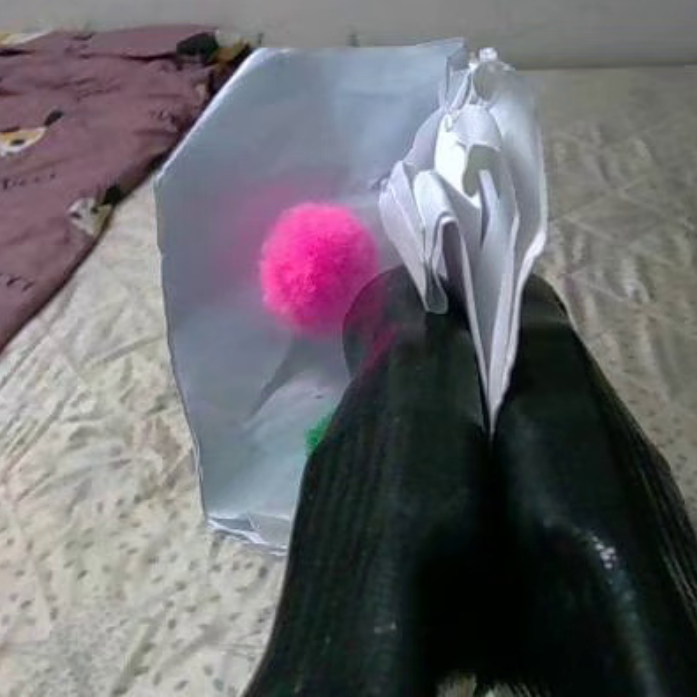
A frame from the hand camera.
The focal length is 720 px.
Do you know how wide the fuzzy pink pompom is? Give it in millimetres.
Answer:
18 millimeters
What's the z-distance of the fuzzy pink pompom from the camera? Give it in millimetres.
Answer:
110 millimeters
